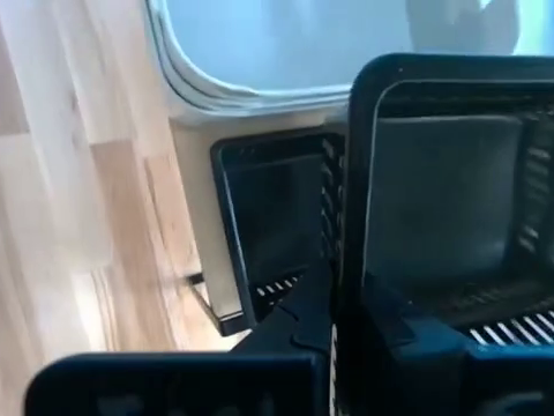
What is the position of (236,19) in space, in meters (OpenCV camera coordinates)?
(-0.025, -0.116, 0.231)

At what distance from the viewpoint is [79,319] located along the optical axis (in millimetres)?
371

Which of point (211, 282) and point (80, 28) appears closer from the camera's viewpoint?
point (211, 282)

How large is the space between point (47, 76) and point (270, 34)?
24.3 cm

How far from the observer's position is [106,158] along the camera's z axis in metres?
0.380

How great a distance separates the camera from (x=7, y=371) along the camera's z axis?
0.351 metres

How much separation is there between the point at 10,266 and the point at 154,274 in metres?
0.124

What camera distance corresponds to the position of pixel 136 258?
391 millimetres

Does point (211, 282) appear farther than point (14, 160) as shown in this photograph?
No

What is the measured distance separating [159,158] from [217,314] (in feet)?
0.651

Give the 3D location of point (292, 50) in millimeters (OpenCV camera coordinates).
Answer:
(10, -103, 245)

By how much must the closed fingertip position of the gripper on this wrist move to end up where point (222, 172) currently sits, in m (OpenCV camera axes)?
(-0.047, -0.039, 0.106)

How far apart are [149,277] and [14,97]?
8.16 inches

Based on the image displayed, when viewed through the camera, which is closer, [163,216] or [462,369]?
[462,369]

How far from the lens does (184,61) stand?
15.8 centimetres

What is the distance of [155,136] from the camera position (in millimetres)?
397

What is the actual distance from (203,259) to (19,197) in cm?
20.8

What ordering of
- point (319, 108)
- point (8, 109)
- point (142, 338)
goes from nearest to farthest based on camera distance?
point (319, 108) → point (8, 109) → point (142, 338)

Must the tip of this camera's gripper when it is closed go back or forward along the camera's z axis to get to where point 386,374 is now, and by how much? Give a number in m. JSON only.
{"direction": "back", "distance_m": 0.046}

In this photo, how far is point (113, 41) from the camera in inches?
15.04

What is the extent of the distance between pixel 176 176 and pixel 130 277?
0.373ft

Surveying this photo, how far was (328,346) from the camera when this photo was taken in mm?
61

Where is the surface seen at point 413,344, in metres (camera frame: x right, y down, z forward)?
(0.022, 0.022, 0.059)

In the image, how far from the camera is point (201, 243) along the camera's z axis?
26.7cm

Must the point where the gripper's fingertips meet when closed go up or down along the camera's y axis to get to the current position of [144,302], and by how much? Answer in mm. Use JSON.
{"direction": "down", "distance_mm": 78}

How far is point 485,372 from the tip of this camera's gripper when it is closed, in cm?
7.3

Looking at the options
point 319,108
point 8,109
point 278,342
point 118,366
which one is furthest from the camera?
point 8,109
